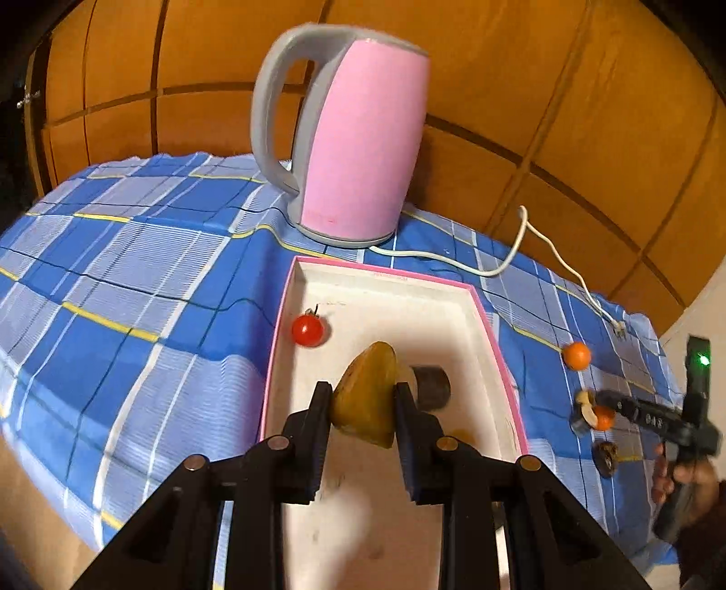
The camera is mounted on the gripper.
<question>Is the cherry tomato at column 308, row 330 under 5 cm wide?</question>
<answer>Yes.</answer>
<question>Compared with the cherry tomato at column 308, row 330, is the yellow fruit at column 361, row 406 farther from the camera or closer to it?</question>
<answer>Closer.</answer>
